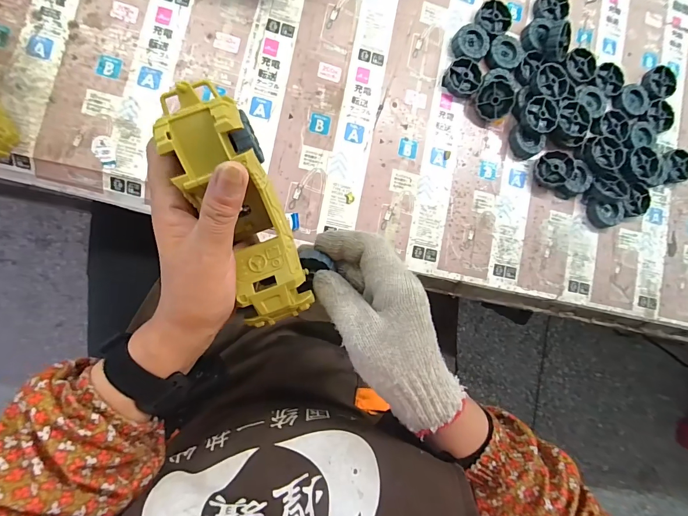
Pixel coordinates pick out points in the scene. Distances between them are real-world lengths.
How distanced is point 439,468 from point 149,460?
21.8cm

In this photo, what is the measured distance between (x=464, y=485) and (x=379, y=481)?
0.06 metres

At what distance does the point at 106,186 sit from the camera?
13.18 inches

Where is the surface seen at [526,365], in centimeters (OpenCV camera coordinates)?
(57.8, 34.0, 113.4)

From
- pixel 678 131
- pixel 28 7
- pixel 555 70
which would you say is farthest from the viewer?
pixel 678 131

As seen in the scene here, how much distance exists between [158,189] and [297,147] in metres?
0.15

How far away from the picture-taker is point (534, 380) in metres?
1.14

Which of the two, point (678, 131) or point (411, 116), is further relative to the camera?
point (678, 131)

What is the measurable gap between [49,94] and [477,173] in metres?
0.42

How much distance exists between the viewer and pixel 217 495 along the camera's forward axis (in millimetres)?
253

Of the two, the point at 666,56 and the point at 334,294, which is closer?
the point at 334,294

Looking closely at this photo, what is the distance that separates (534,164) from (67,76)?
0.47 metres

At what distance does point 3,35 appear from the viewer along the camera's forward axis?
12.64 inches

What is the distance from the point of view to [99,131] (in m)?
0.33

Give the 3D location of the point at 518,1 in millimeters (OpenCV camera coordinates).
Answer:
(200, -294, 411)

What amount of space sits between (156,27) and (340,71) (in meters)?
0.18

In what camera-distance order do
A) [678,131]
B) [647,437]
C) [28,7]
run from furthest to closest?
1. [647,437]
2. [678,131]
3. [28,7]

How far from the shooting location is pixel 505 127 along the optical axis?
40.4cm

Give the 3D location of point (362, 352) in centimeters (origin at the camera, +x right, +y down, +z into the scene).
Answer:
(1.3, 6.8, 25.8)

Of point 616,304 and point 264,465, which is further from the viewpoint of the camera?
point 616,304

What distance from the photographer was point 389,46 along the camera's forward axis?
379mm

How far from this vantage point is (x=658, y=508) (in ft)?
3.80

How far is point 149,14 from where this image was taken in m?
0.34
